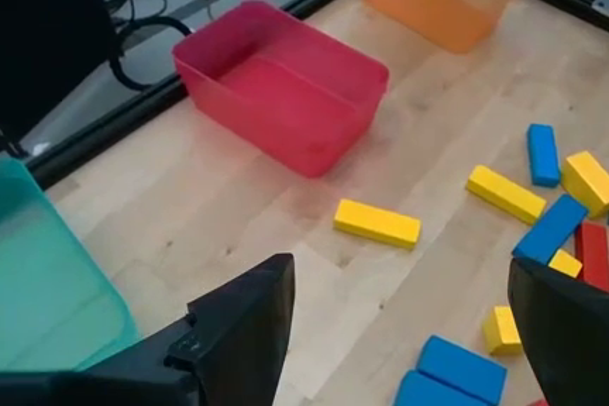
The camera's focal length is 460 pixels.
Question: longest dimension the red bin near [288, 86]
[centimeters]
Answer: Approx. 19.5 cm.

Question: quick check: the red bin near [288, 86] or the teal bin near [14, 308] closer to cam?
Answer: The teal bin.

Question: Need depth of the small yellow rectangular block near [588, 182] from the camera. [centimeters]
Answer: Approx. 44.5 cm.

